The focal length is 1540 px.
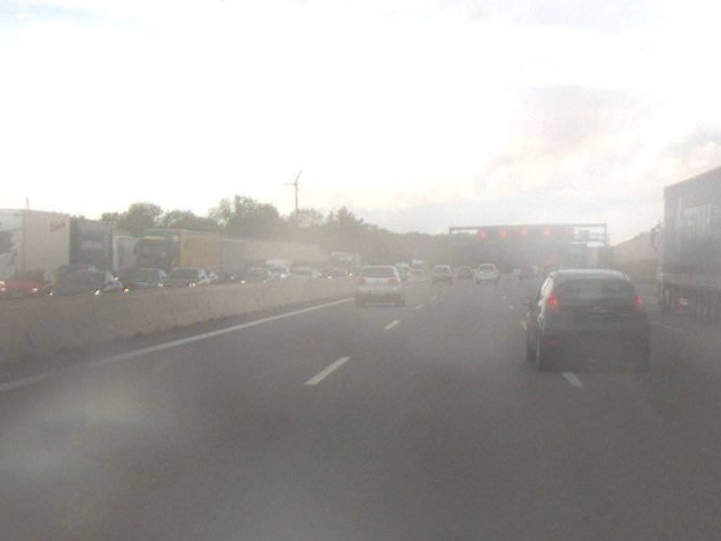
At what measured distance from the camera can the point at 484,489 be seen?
10.5 metres

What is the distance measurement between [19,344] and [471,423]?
1128 cm

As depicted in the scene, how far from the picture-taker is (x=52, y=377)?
21171 millimetres

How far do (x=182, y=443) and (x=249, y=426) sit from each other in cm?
157

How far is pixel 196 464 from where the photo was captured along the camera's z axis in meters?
12.0

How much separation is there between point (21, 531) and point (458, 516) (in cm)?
255

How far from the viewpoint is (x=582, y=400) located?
57.7 feet

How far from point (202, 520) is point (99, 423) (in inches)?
240

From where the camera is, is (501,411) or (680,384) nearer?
(501,411)

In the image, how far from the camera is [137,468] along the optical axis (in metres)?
11.8

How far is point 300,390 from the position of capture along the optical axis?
19.1 meters

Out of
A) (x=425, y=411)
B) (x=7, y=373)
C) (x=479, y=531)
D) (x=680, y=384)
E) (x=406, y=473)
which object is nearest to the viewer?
(x=479, y=531)

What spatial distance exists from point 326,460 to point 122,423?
3.66 m

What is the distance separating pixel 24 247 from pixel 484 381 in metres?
54.4

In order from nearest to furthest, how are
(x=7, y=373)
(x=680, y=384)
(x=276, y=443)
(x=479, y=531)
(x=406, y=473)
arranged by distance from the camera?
(x=479, y=531) → (x=406, y=473) → (x=276, y=443) → (x=680, y=384) → (x=7, y=373)

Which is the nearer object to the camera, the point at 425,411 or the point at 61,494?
the point at 61,494

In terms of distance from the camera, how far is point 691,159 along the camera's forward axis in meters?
37.3

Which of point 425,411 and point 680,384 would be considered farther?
point 680,384

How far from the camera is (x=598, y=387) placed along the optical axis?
1948cm

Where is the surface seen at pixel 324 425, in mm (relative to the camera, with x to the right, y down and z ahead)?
(-331, 1406, 14829)

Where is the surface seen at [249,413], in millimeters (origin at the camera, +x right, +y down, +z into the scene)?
(-1153, 1421, 16286)

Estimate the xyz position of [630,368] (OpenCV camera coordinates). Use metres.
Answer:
(4.09, 1.42, 23.08)

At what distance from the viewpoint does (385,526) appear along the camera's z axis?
9043 millimetres
